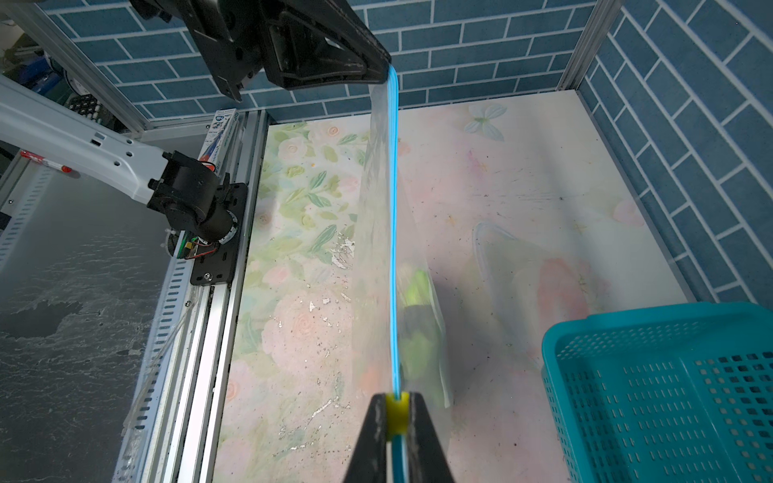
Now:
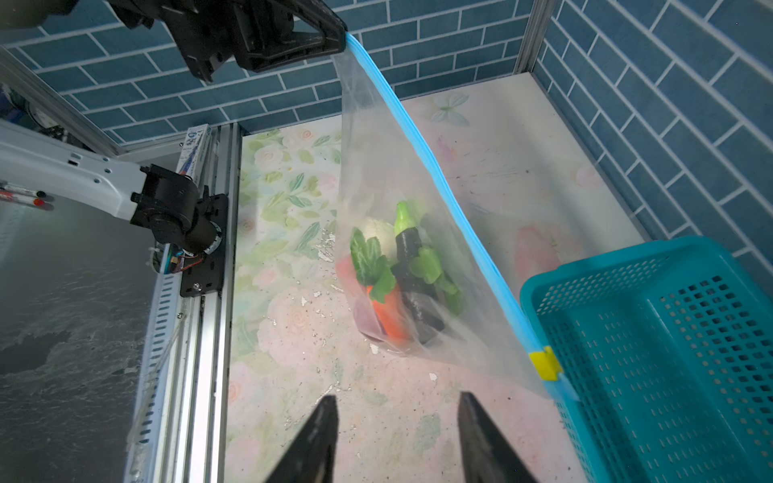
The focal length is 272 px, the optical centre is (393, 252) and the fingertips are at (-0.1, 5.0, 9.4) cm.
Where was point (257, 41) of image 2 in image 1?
[291, 60]
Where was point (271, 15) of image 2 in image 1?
[308, 33]
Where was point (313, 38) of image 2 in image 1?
[352, 64]
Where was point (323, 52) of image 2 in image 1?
[362, 81]
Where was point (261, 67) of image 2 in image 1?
[293, 85]
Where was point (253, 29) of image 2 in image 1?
[288, 47]
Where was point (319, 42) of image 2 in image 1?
[359, 71]
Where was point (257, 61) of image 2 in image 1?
[289, 80]
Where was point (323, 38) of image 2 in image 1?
[364, 68]
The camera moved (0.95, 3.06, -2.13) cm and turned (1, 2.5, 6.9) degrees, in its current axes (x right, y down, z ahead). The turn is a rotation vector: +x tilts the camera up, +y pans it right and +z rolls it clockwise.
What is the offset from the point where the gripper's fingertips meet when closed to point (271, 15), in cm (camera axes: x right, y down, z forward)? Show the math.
Same point in image 1: (308, 33)
Lens distortion: small, but non-square pixels can throw off triangulation
Depth by eye ≈ 16.7 cm
Right of the camera ≈ -7.5 cm
Down from the camera ≈ -13.6 cm
From the fingertips = (right, down, depth) - fingertips = (-7.5, -13.6, 16.7) - (-0.1, 5.0, 9.4) = (-7.4, -18.6, 7.3) cm
Between the fingers? no
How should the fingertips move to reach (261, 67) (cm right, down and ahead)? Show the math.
Same point in image 1: (293, 85)
Lens distortion: small, but non-square pixels can throw off triangulation
Depth by eye ≈ 18.7 cm
Right of the camera ≈ -9.1 cm
Down from the camera ≈ -11.9 cm
From the fingertips = (right, down, depth) - fingertips = (-9.1, -11.9, 18.7) - (-0.1, 5.0, 9.4) = (-9.0, -16.9, 9.3) cm
Between the fingers? no
